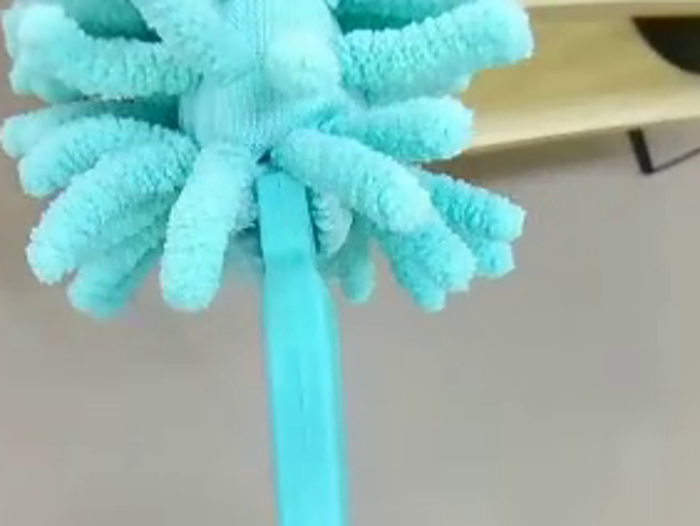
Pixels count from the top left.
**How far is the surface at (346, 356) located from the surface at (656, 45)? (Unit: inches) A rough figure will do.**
11 inches

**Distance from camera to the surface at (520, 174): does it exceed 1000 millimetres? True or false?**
false

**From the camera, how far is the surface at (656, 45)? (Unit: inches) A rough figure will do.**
19 inches

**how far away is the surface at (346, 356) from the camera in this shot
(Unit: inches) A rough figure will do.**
23 inches

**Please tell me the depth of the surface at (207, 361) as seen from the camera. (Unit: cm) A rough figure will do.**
56 centimetres

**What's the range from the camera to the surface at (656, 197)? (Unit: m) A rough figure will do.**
0.67 metres

